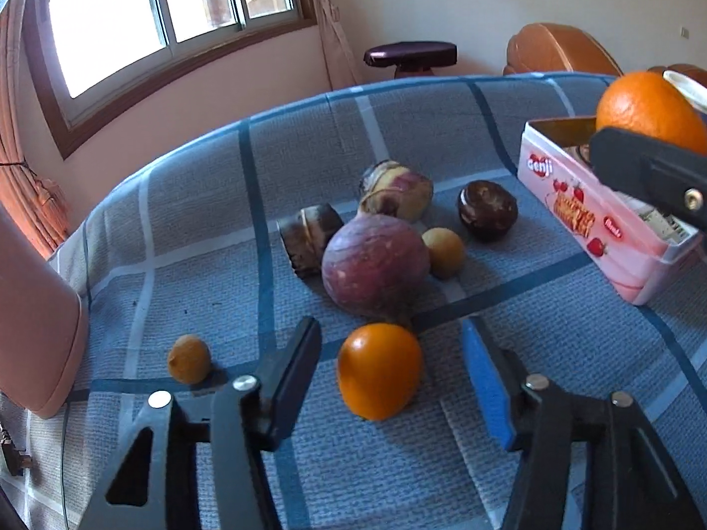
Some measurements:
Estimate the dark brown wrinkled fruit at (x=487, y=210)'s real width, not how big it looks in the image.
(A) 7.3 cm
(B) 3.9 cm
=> (B)
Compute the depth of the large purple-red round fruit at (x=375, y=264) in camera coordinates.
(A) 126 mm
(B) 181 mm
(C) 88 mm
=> (A)
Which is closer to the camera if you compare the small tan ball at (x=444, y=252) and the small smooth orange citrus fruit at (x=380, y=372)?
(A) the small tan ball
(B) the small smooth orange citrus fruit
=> (B)
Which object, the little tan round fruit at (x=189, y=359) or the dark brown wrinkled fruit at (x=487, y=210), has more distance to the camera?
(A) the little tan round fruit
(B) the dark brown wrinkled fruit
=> (B)
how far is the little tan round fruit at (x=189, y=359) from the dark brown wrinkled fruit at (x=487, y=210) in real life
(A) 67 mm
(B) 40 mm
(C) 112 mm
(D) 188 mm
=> (D)
